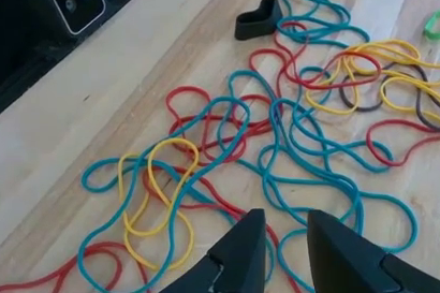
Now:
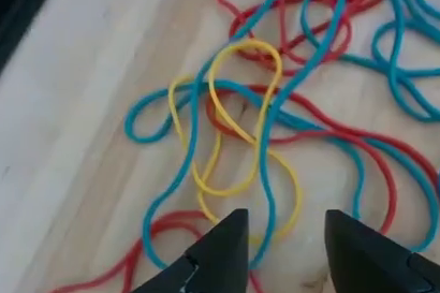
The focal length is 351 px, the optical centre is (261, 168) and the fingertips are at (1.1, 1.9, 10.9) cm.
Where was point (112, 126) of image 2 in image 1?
[72, 176]
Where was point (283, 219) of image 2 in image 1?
[176, 259]
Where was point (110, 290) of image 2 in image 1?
[42, 291]
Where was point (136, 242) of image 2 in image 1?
[71, 259]
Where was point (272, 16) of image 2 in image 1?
[200, 125]
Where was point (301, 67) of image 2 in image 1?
[210, 161]
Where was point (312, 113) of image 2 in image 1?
[211, 192]
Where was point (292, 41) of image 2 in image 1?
[209, 144]
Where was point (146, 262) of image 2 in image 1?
[76, 274]
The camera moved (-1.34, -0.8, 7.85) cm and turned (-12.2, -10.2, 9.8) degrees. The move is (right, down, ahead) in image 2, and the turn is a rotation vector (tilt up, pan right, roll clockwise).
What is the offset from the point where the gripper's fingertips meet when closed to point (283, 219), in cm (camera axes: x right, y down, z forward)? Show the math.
Match in image 1: (176, 259)
Lens distortion: small
Corrected for the turn = (176, 259) rotated by (12.2, 10.2, -9.8) degrees = (251, 188)
Disparity in x = 251 − 283 = -32 px
Pixels from centre = 251 − 261 = -10 px
Depth = (focal length × move right − pixels from centre × move ahead) ÷ disparity = (351 × (-1.34) − (-10) × 7.85) ÷ (-32) = (-470.34 − (-78.5)) ÷ (-32) = -391.84 ÷ (-32) = 12.2 cm
Right of the camera = (x − centre x) × depth ÷ focal length = (283 − 261) × 12.2 ÷ 351 = 0.8 cm
Down from the camera = (y − centre y) × depth ÷ focal length = (219 − 168) × 12.2 ÷ 351 = 1.8 cm
From the fingertips = (right, down, depth) − fingertips = (0.8, 1.8, 12.2) − (1.1, 1.9, 10.9) = (-0.3, -0.1, 1.3) cm
Between the fingers? maybe
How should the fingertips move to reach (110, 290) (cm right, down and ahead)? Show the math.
Match in image 1: (42, 291)
Lens distortion: small
Corrected for the turn = (42, 291) rotated by (12.2, 10.2, -9.8) degrees = (144, 231)
Disparity in y = 231 − 290 = -59 px
Pixels from centre = 231 − 168 = 63 px
Depth = (focal length × move down − pixels from centre × move ahead) ÷ disparity = (351 × (-0.8) − 63 × 7.85) ÷ (-59) = (-280.8 − 494.55) ÷ (-59) = -775.35 ÷ (-59) = 13.1 cm
Right of the camera = (x − centre x) × depth ÷ focal length = (110 − 261) × 13.1 ÷ 351 = -5.6 cm
Down from the camera = (y − centre y) × depth ÷ focal length = (290 − 168) × 13.1 ÷ 351 = 4.6 cm
From the fingertips = (right, down, depth) − fingertips = (-5.6, 4.6, 13.1) − (1.1, 1.9, 10.9) = (-6.7, 2.7, 2.2) cm
Between the fingers? no
